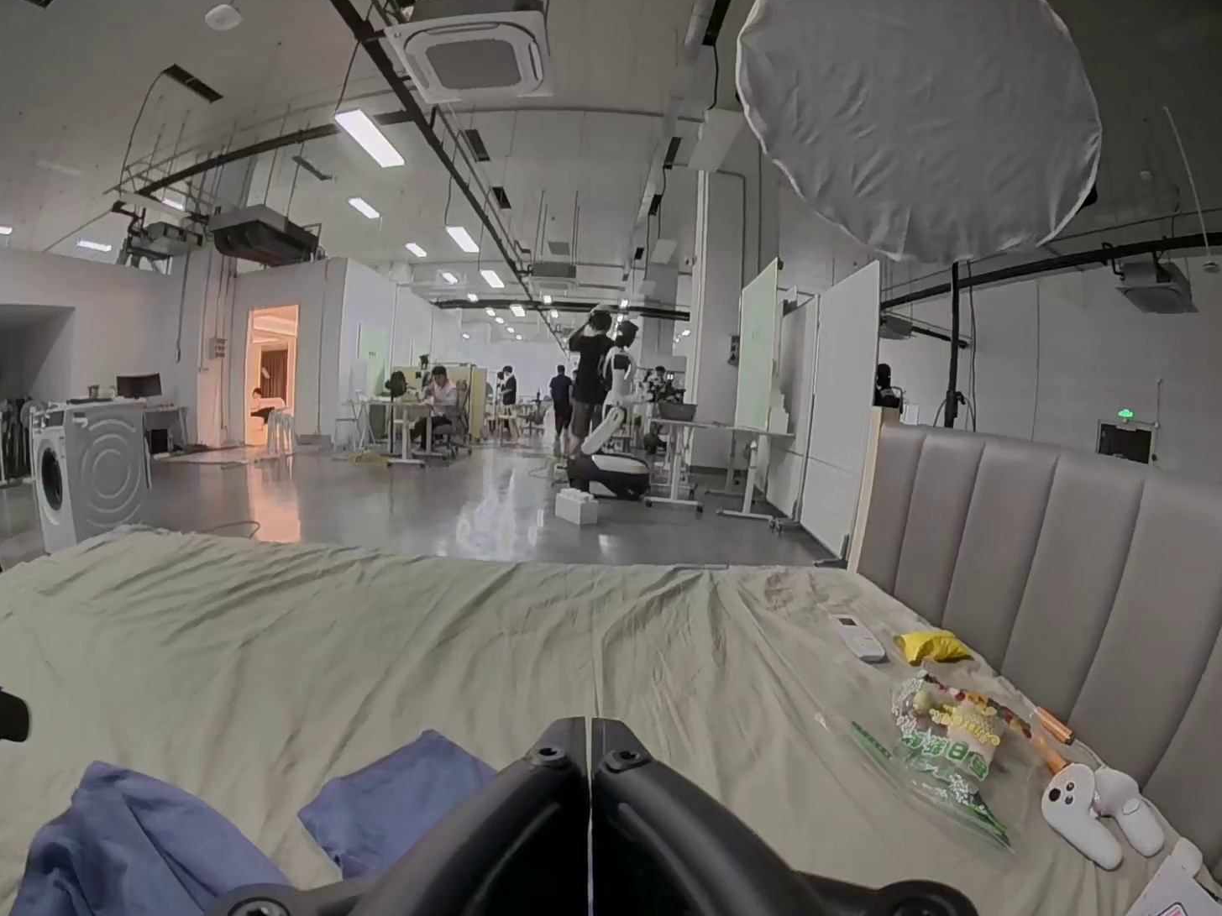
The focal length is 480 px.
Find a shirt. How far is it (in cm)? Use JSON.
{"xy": [593, 347], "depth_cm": 402.6}
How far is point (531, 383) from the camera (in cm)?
697.4
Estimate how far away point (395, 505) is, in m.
3.60
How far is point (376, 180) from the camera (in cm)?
554.2
